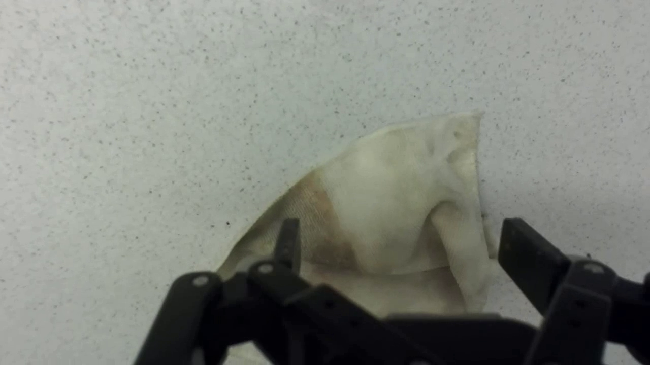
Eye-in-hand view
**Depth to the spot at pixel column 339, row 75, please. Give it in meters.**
0.250

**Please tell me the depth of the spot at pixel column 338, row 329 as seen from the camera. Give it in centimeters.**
8.3

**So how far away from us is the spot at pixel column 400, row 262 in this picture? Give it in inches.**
10.9

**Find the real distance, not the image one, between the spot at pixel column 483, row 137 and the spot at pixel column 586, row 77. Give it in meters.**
0.080

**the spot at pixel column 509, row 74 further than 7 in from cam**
Yes

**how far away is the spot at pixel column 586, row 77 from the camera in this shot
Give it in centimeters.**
26.1

